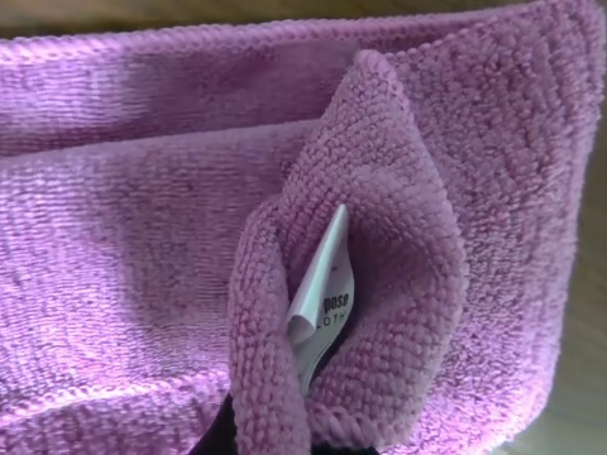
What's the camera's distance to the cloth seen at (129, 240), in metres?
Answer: Around 0.095m.
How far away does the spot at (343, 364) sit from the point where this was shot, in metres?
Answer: It's roughly 0.075m from the lens.
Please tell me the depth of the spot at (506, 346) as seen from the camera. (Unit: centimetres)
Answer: The spot at (506, 346) sits about 12.0cm away.
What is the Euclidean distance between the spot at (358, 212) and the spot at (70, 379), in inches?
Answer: Roughly 3.4in.
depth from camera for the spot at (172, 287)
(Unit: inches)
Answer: I'd say 4.0in.
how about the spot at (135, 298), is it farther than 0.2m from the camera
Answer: No.
